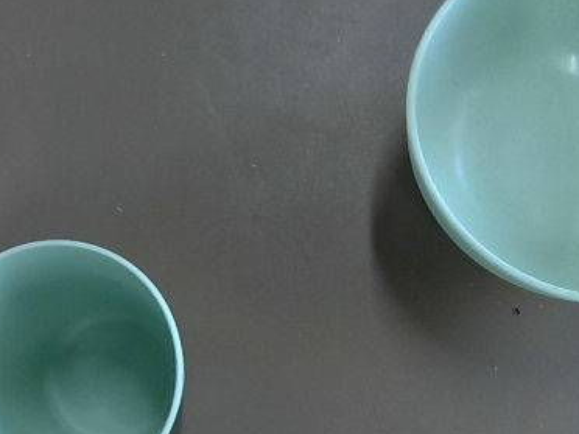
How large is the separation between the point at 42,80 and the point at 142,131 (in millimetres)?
50

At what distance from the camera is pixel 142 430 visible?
27.9 centimetres

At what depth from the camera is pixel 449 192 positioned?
0.946 ft

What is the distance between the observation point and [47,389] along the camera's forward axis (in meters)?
0.282

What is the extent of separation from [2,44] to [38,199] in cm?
7.3

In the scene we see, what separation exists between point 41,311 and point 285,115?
13.0cm

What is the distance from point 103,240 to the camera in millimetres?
300

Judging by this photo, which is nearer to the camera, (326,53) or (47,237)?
(47,237)

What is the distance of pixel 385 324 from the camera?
0.294 m

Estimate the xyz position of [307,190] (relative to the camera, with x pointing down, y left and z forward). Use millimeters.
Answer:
(-11, -8, 306)

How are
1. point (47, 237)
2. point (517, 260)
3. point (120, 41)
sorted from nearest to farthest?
point (517, 260), point (47, 237), point (120, 41)

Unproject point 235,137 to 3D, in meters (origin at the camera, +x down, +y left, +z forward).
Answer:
(-0.034, 0.023, 0.311)

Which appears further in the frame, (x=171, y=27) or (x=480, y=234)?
(x=171, y=27)

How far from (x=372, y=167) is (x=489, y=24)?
0.072m

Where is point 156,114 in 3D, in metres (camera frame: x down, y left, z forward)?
(-0.044, 0.057, 0.313)

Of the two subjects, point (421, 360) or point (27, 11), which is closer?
point (421, 360)

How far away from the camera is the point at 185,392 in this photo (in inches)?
11.24

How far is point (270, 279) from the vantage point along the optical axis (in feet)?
0.974

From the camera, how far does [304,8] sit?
32.6 cm

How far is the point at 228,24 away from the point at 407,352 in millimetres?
162

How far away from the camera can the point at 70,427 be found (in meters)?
0.280

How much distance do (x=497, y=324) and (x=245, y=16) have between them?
0.172 metres

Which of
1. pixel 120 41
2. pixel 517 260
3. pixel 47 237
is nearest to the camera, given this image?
pixel 517 260
